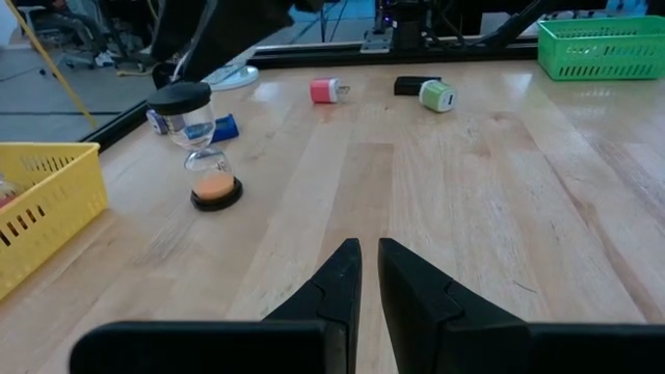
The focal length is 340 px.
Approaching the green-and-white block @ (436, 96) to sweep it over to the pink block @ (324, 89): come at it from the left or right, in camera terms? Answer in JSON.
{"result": "right"}
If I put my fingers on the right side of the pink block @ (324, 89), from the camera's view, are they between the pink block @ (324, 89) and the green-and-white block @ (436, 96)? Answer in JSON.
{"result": "yes"}
